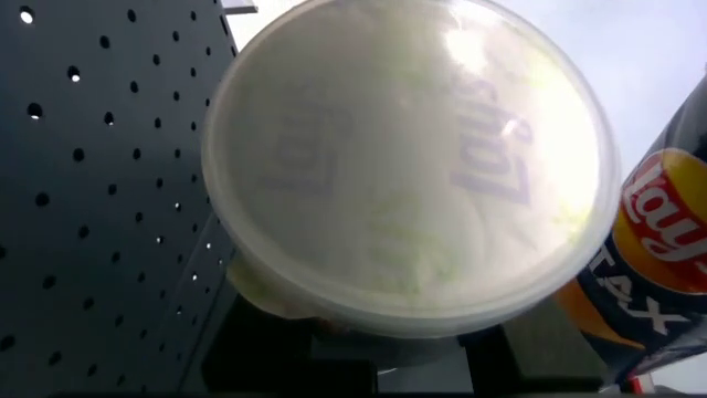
Of pixel column 154, row 159 and pixel column 31, row 182, the one in front from the camera's view is pixel column 31, row 182.
The segment joining pixel column 202, row 274 and pixel column 31, row 182 has a length of 13.9 cm.
The camera sees pixel column 663, row 233 at a depth of 12.4 cm.
The segment joining pixel column 161, row 105 and pixel column 663, row 233 has a length of 27.6 cm.
Pixel column 202, row 274 sits 28.7 cm from the camera.
